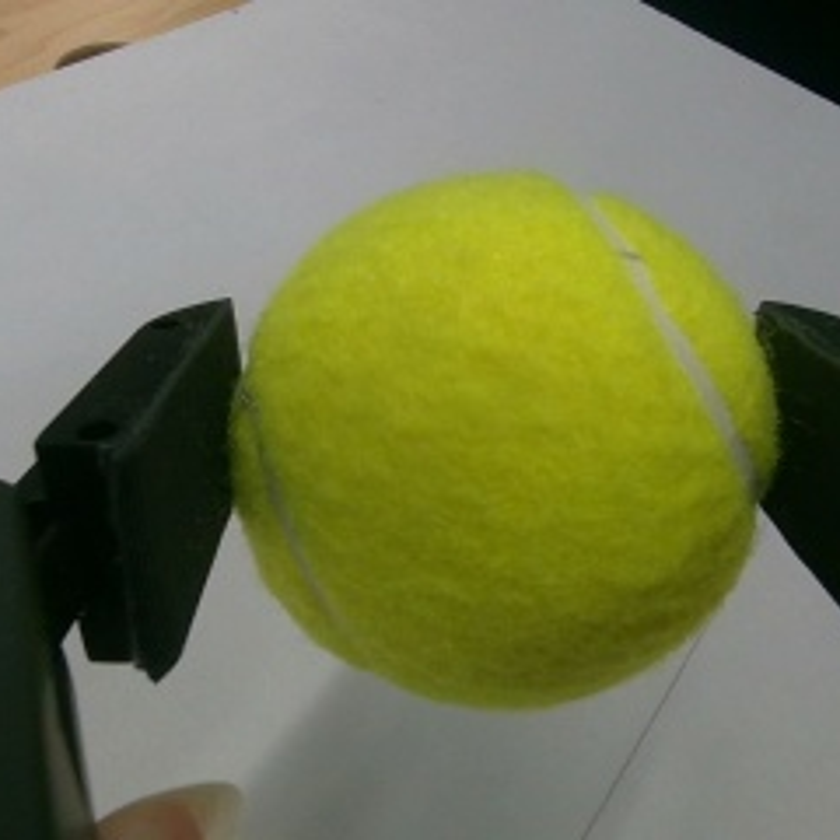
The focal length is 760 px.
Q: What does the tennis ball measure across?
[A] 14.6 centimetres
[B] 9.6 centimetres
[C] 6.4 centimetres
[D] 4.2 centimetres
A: [C] 6.4 centimetres
